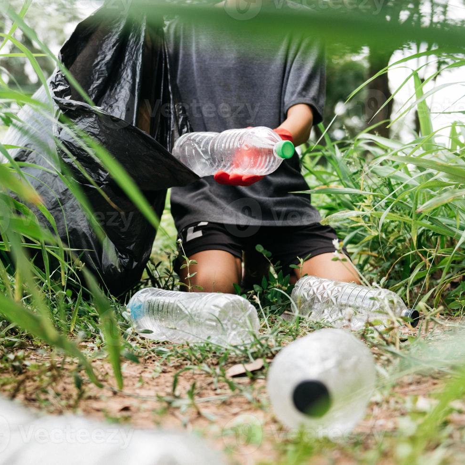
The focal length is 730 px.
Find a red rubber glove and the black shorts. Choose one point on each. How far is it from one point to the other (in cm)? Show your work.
Red rubber glove: at (245, 161), depth ≈ 147.5 cm
Black shorts: at (254, 237), depth ≈ 159.2 cm
Difference in the image plane ≈ 15.8 cm
Depth difference = 159.2 - 147.5 = 11.7 cm
Straight-line distance = sqrt(difference in the image plane^2 + depth difference^2) = sqrt(15.8^2 + 11.7^2) = 19.7 cm
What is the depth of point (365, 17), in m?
0.549
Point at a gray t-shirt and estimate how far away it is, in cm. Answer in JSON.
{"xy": [244, 101], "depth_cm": 162.3}
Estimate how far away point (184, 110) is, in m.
1.608
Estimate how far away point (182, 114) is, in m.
1.597
